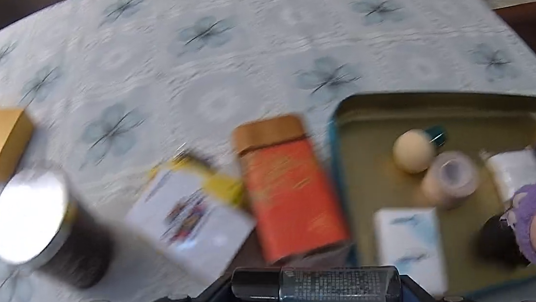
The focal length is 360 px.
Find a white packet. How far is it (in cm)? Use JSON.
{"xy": [413, 253], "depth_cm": 28.7}
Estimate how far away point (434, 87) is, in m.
0.420
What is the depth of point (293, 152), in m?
0.280
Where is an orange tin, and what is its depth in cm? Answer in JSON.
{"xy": [291, 194], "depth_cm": 26.3}
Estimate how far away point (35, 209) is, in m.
0.205
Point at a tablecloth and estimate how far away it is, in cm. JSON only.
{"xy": [213, 19], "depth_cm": 45.1}
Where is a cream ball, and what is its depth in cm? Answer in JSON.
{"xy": [413, 151], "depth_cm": 33.5}
